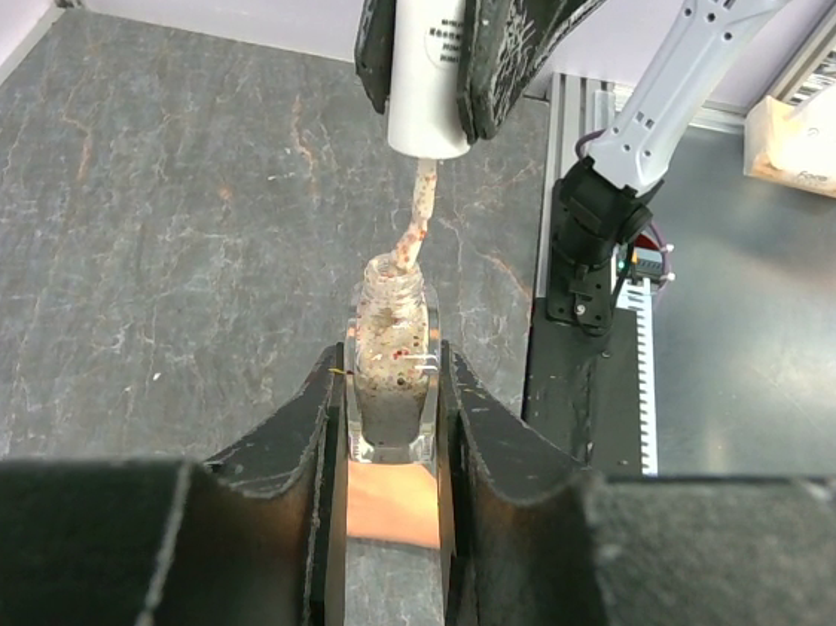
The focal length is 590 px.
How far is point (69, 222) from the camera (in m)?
0.641
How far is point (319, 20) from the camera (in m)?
0.831
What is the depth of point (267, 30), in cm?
85.8
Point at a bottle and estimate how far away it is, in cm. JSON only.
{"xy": [393, 323], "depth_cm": 12.2}
